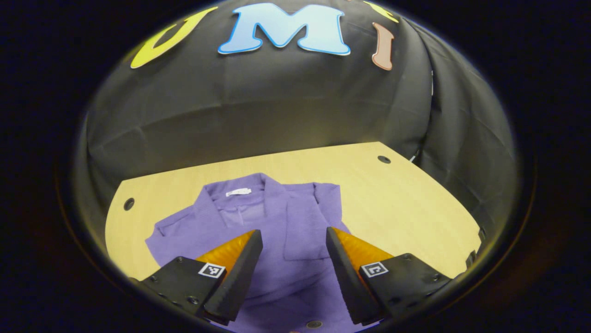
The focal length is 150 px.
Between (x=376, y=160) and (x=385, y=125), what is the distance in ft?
0.72

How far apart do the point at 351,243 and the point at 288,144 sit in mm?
422

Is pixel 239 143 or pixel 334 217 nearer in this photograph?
pixel 334 217

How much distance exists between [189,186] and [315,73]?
1.610 feet

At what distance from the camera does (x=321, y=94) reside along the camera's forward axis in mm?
379

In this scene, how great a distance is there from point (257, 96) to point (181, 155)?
33.6 centimetres

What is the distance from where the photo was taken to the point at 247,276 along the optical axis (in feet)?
0.26

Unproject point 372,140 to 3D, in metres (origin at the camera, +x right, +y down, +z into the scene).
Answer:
(0.329, -0.143, 0.563)

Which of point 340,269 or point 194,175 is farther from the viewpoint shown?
point 194,175

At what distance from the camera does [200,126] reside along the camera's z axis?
363 millimetres

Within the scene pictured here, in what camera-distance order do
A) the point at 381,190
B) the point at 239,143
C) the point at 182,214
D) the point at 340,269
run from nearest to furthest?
the point at 340,269 < the point at 182,214 < the point at 381,190 < the point at 239,143

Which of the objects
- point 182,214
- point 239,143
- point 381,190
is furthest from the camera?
point 239,143

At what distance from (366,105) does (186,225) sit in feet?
2.10

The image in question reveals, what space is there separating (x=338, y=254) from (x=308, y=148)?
1.469 feet

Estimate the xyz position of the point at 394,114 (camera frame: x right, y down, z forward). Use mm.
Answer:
(418, -269, 480)

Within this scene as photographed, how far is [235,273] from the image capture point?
0.07m

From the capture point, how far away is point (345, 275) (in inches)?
2.70

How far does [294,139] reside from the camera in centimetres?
47.9

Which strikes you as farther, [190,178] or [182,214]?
[190,178]

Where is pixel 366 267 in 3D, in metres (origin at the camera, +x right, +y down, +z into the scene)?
(0.043, 0.066, 0.063)

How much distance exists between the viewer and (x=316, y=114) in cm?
42.9

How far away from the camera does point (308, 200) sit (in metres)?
0.28

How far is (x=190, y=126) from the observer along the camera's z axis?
0.35m
